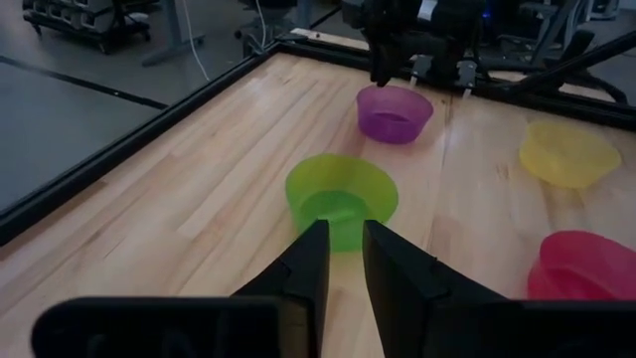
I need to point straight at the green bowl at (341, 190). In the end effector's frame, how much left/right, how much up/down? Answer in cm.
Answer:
right 1.5 cm, down 8.9 cm
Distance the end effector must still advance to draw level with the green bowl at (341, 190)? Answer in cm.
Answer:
27.5 cm
